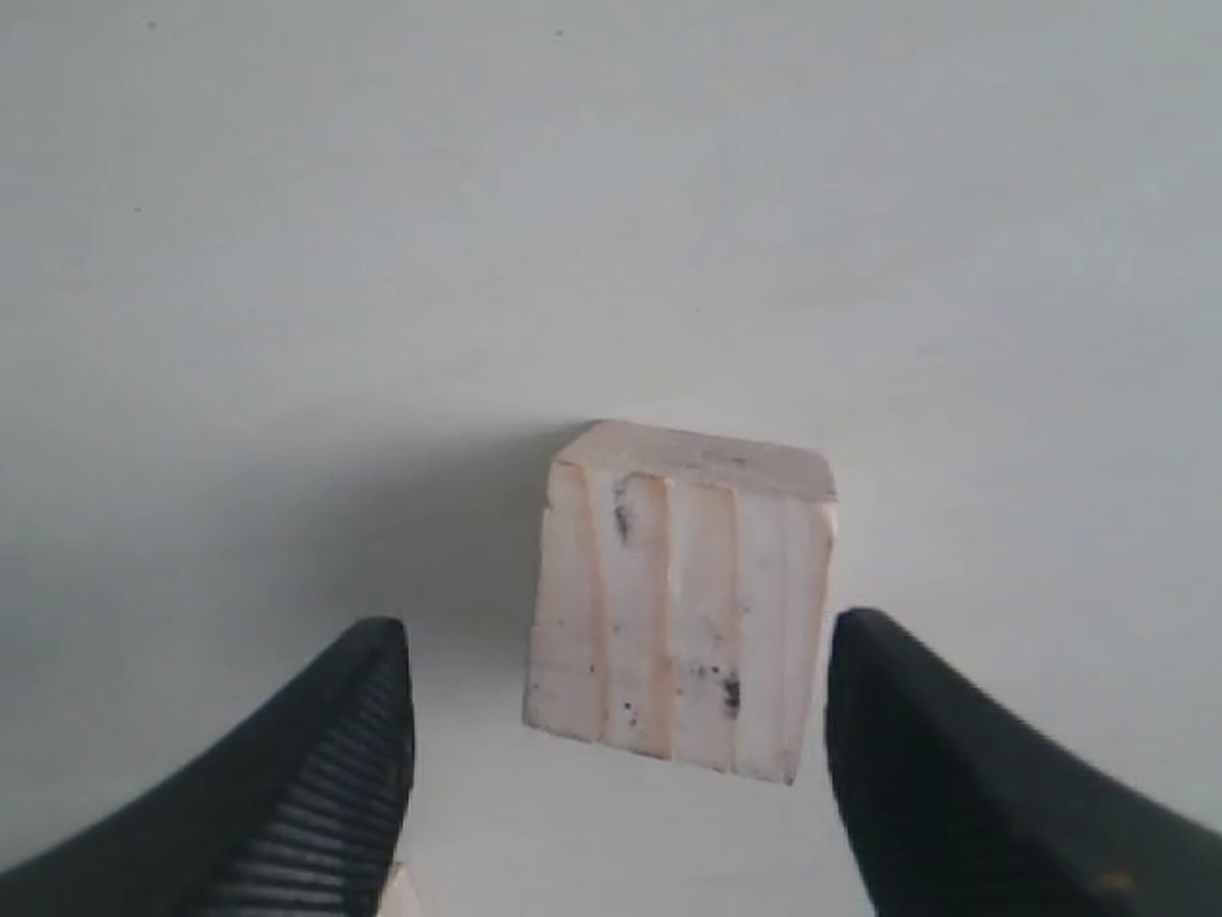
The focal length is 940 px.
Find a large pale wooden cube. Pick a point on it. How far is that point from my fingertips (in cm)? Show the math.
Where the fingertips would meet: pixel (619, 686), depth ~ 12.0 cm
Large pale wooden cube: pixel (684, 539), depth ~ 15.9 cm
Forward = object depth - fingertip depth = 15.9 - 12.0 = 3.9 cm
Right of the fingertips ~ 1.2 cm
Down from the fingertips ~ -1.4 cm
Total distance = sqrt(forward**2 + right**2 + down**2) = sqrt(3.9**2 + 1.2**2 + (-1.4)**2) = 4.3 cm
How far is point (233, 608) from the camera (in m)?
0.235
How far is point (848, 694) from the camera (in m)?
0.110
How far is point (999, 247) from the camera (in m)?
0.190
